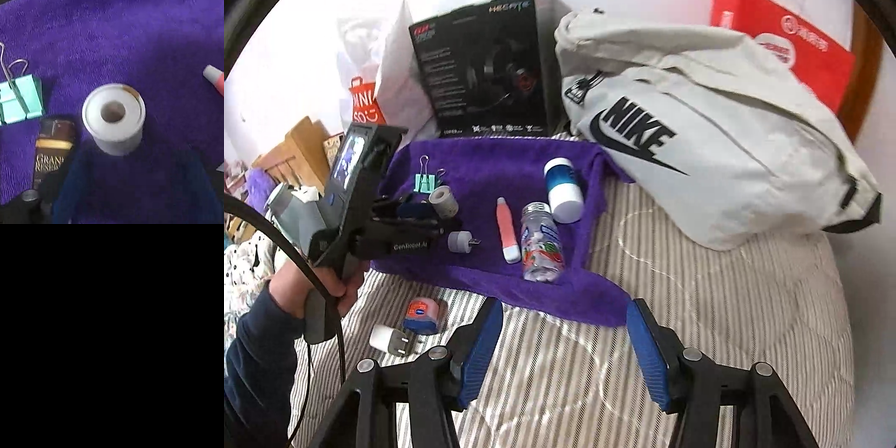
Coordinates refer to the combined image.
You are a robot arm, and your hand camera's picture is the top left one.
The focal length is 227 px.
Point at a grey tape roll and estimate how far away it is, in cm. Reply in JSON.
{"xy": [114, 118], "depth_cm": 10.9}
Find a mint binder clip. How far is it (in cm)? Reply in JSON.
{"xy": [11, 101], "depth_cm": 12.5}
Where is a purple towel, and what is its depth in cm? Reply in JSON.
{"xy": [141, 14], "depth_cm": 18.0}
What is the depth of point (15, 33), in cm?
15.4
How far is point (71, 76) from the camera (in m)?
0.150
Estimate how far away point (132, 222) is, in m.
0.106
